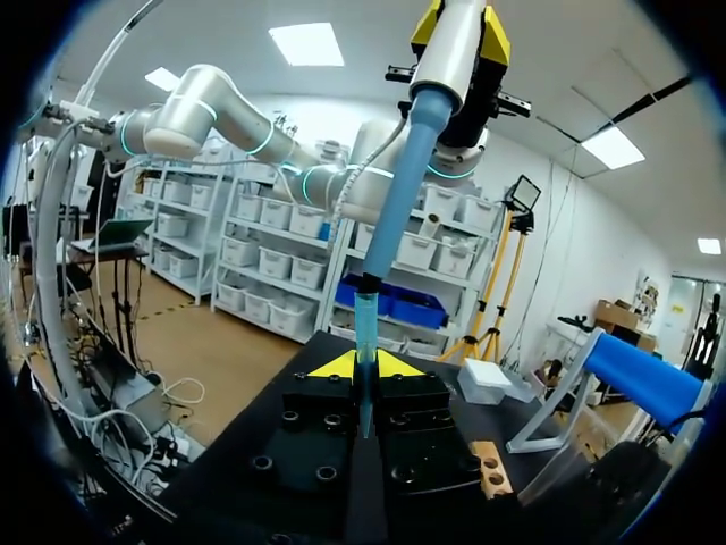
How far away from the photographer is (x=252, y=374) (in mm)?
1392

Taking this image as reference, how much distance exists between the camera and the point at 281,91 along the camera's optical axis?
2.270 metres

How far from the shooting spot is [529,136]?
1.860 metres

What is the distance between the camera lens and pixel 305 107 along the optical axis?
7.594 ft

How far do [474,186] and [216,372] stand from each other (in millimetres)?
2745

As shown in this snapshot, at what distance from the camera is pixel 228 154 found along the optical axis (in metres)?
1.918

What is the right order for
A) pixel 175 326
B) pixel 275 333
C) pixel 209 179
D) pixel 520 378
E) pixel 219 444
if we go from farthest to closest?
pixel 209 179 > pixel 275 333 > pixel 175 326 > pixel 520 378 > pixel 219 444

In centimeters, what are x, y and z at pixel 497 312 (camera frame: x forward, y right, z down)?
(220.0, 134.9, 49.0)

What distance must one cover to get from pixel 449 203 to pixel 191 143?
176.6 centimetres

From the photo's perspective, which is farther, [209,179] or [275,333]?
[209,179]

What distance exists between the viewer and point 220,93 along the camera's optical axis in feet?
0.985

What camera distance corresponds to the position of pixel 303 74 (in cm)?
189.7

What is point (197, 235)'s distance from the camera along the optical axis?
251.7cm

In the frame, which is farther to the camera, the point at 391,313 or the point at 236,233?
the point at 236,233

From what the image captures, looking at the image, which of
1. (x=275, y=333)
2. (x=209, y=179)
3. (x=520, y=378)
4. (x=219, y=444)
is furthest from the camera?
(x=209, y=179)

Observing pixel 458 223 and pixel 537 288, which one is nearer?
pixel 458 223

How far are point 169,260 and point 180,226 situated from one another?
453mm

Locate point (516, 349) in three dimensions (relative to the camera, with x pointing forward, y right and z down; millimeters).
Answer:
(2191, 1669, 935)

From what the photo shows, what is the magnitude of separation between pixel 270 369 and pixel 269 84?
120.83 inches

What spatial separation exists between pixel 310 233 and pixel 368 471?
5.771ft

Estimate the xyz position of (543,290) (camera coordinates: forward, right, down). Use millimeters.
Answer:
(2150, 1978, 274)

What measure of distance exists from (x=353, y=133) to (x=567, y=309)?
3.232 metres

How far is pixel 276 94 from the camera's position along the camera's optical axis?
2342 mm
